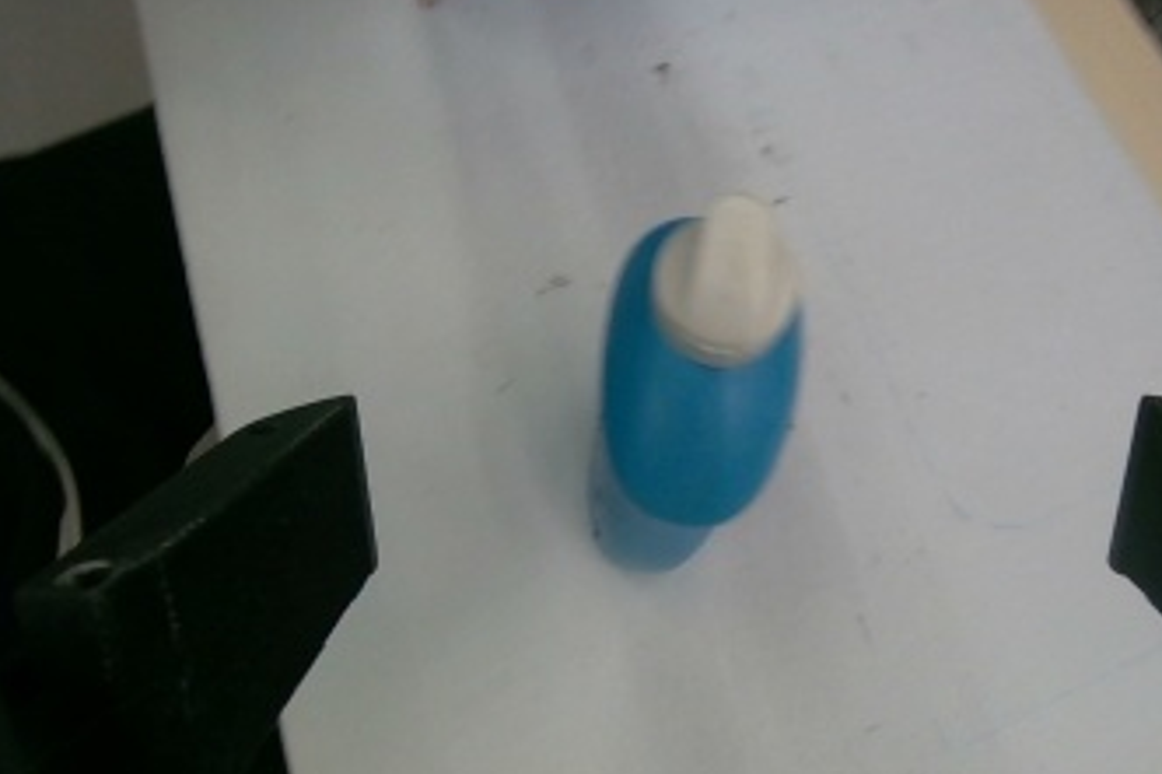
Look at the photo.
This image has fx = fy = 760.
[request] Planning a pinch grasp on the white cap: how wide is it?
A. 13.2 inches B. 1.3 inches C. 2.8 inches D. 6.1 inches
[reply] B
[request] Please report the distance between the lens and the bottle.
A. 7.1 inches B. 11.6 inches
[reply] A
